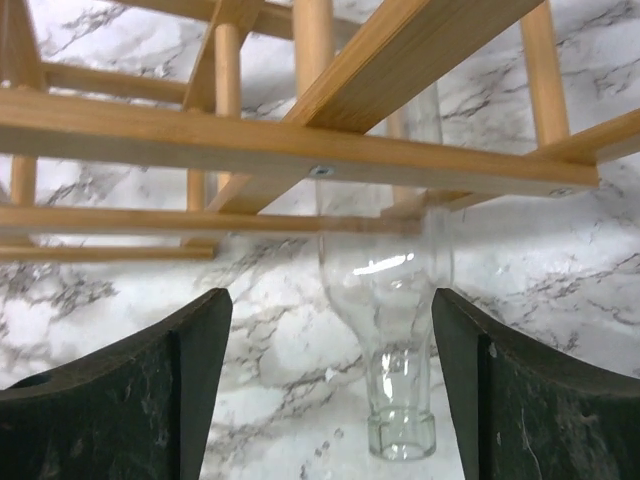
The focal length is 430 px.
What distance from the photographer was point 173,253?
301 millimetres

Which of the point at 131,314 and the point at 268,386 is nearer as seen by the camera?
the point at 268,386

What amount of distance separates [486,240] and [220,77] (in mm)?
177

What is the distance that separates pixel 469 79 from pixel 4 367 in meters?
0.44

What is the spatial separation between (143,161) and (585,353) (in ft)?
0.78

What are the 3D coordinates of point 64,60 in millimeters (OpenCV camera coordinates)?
(-235, -165, 413)

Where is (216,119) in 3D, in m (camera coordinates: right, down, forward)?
(-0.025, -0.030, 0.108)

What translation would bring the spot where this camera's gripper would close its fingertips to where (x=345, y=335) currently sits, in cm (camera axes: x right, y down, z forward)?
(1.2, 4.2, 13.1)

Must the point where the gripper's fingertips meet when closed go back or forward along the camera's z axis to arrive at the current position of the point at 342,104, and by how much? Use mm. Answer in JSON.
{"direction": "back", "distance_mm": 40}

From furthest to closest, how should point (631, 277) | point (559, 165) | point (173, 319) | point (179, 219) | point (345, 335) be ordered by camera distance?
point (345, 335), point (631, 277), point (179, 219), point (559, 165), point (173, 319)

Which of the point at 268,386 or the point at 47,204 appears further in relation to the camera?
the point at 47,204

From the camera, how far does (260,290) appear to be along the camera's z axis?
0.31 metres

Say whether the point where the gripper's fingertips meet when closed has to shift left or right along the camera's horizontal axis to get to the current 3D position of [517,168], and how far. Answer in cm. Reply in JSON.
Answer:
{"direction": "right", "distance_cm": 6.5}

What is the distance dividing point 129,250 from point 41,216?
110 mm

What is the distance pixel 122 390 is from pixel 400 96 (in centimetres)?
8.9

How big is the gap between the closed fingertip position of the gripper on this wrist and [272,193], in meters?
0.05

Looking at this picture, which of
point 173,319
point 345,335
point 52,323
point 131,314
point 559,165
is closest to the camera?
point 173,319

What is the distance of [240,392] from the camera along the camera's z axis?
303 mm

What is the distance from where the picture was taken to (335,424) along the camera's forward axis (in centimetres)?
27.5

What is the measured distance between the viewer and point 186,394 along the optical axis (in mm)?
111

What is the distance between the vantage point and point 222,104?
0.23 meters

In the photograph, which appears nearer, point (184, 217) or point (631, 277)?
point (184, 217)

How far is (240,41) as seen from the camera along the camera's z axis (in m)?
0.24

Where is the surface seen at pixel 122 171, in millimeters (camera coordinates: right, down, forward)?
(-163, -57, 369)

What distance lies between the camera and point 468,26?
8.7 centimetres

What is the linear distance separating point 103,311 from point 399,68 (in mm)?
336

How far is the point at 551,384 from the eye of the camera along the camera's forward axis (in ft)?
0.21
